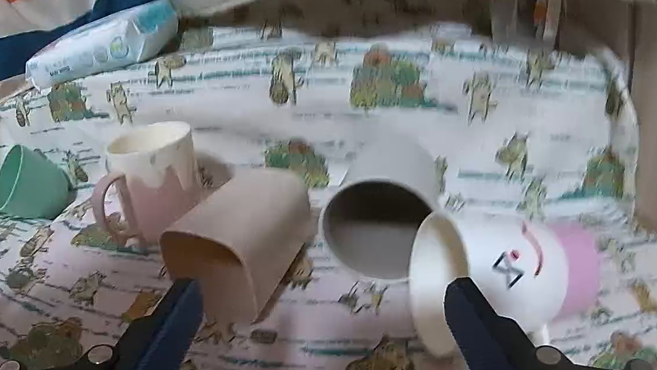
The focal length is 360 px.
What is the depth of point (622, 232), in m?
0.27
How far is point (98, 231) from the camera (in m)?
0.32
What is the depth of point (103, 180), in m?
0.25
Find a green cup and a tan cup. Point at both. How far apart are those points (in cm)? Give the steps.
Green cup: at (32, 189), depth ≈ 33.3 cm
Tan cup: at (238, 242), depth ≈ 19.5 cm
Offset in the image plane ≈ 31.5 cm
Depth offset = 33.3 - 19.5 = 13.8 cm
Distance = √(offset in the image plane² + depth offset²) = √(31.5² + 13.8²) = 34.4 cm
